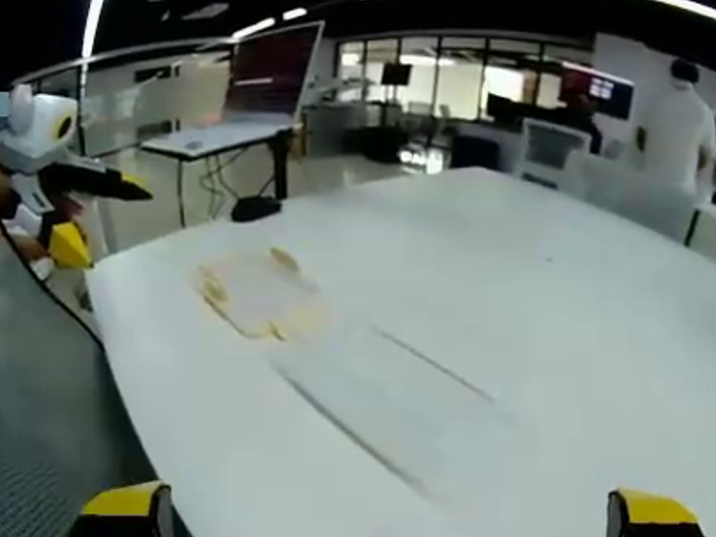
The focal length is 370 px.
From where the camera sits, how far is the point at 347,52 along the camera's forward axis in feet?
17.183

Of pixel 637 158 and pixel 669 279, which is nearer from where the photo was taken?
pixel 669 279

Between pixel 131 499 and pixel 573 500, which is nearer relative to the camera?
pixel 131 499

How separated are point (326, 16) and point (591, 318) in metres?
6.410

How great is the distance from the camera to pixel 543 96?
4416mm

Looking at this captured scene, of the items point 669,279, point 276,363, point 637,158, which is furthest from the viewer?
point 637,158

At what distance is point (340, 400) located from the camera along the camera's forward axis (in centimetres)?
28.2

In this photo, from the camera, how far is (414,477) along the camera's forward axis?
8.55 inches

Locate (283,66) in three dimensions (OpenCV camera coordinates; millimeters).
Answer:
(-171, -464, 750)

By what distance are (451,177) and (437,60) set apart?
4.922 meters

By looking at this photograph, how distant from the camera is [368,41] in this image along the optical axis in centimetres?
512.6

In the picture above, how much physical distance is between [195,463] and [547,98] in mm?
5611

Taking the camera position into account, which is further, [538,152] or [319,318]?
[538,152]

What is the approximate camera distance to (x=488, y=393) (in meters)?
0.289

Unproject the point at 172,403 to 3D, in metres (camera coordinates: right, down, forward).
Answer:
(-0.157, 0.106, 0.269)

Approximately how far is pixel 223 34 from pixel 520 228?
6.186 m

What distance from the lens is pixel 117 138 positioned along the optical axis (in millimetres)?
4477

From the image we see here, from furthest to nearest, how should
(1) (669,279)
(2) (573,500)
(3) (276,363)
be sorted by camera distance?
(1) (669,279), (3) (276,363), (2) (573,500)

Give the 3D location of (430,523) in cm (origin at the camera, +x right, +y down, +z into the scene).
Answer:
(4.3, 15.4, 18.6)

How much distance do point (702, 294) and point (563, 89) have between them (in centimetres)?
294.8

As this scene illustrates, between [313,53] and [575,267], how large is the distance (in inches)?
25.51

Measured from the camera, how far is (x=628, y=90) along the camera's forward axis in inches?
92.87

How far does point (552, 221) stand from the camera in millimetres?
734
